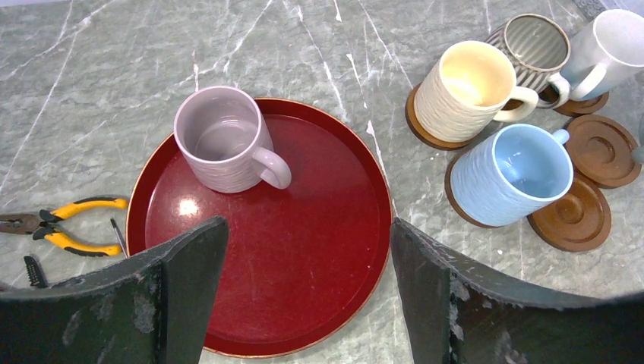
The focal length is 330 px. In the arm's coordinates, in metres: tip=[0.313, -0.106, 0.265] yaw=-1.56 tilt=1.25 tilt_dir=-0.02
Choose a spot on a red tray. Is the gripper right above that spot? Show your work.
Red tray: pixel (319, 303)
Where the gripper would land: (297, 273)
Error right in the image: about 0.026 m
Error up in the image: about -0.032 m
Image right, in the arm's axes = (cos(yaw), sin(yaw)) = (cos(-1.56), sin(-1.56)) = (0.011, -1.000)
Image up, in the arm's axes = (-sin(yaw), cos(yaw)) = (1.000, 0.011)
Move = error right * image right + error up * image up = 0.026 * (0.011, -1.000) + (-0.032) * (1.000, 0.011) = (-0.032, -0.026) m
Target = tip + move = (0.313, -0.106) + (-0.032, -0.026) = (0.281, -0.132) m
Distance to move = sqrt((-0.032)^2 + (-0.026)^2) = 0.041 m
Lined up (within 0.02 m)? 0.041 >= 0.02, so no
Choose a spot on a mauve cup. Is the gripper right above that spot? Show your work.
Mauve cup: pixel (224, 140)
Where the gripper would land: (297, 273)
Error right in the image: about -0.100 m
Error up in the image: about 0.163 m
Image right, in the arm's axes = (cos(yaw), sin(yaw)) = (cos(-1.56), sin(-1.56)) = (0.011, -1.000)
Image up, in the arm's axes = (-sin(yaw), cos(yaw)) = (1.000, 0.011)
Move = error right * image right + error up * image up = -0.100 * (0.011, -1.000) + 0.163 * (1.000, 0.011) = (0.162, 0.102) m
Target = tip + move = (0.313, -0.106) + (0.162, 0.102) = (0.475, -0.004) m
Distance to move = sqrt(0.162^2 + 0.102^2) = 0.191 m
Lined up (within 0.02 m)? 0.191 >= 0.02, so no
